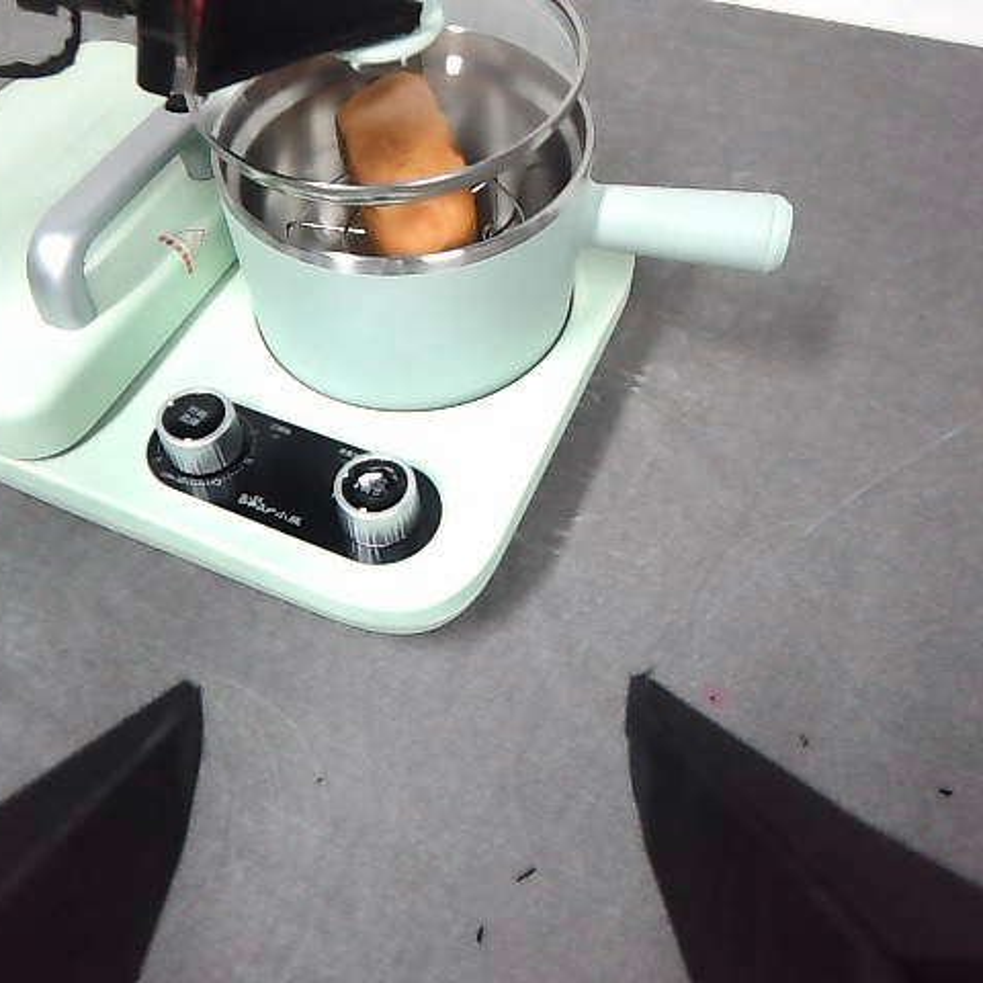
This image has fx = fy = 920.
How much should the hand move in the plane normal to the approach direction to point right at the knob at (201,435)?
Left: 86 mm and down: 45 mm.
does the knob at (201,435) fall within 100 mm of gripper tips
No.
